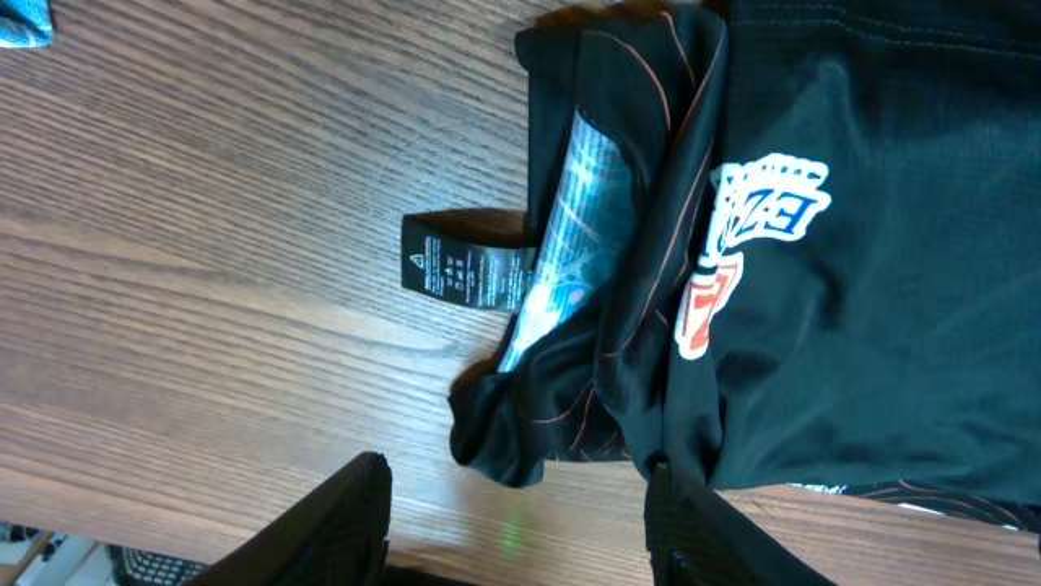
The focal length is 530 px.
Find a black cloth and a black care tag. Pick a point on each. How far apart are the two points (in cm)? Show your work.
Black cloth: pixel (862, 381), depth ≈ 18.0 cm
Black care tag: pixel (475, 275), depth ≈ 17.6 cm
Offset across the image ≈ 13.8 cm
Depth offset = 18.0 − 17.6 = 0.4 cm
Total distance = √(offset across the image² + depth offset²) = √(13.8² + 0.4²) = 13.8 cm
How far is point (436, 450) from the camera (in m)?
0.252
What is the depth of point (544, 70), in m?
0.139
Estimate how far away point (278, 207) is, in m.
0.174
